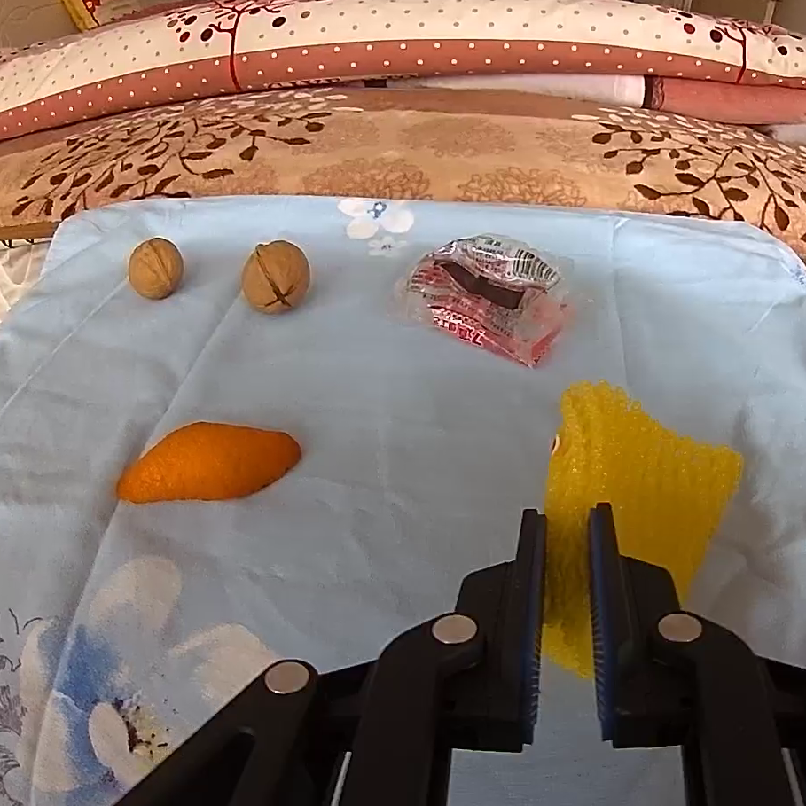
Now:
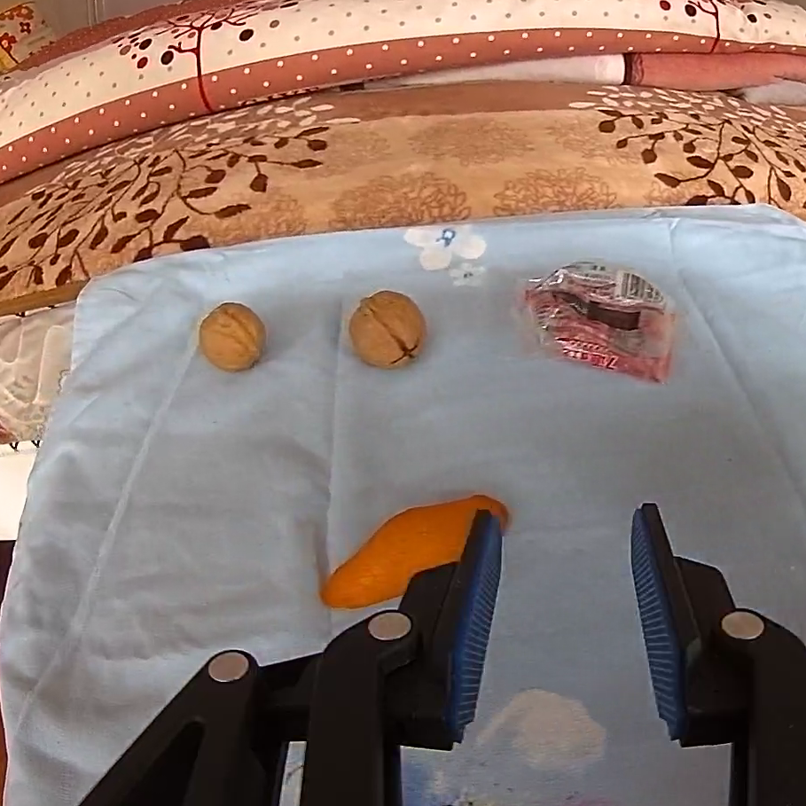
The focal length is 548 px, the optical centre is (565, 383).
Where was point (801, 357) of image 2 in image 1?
[723, 370]
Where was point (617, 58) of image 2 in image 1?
[637, 80]
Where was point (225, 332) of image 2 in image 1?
[145, 261]
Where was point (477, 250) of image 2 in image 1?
[403, 225]
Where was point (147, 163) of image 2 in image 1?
[167, 126]
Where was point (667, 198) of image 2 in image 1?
[641, 208]
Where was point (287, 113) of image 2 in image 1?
[304, 98]
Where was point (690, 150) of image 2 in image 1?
[682, 167]
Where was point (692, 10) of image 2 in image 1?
[718, 36]
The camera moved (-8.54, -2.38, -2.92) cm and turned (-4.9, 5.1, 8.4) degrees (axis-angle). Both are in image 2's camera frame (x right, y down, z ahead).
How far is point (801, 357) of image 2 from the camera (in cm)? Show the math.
In image 1: (723, 370)
Lens distortion: too large to triangulate
Depth by eye ≈ 29.7 cm
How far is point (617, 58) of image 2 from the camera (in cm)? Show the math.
In image 1: (637, 80)
Lens distortion: too large to triangulate
Depth by eye ≈ 58.6 cm
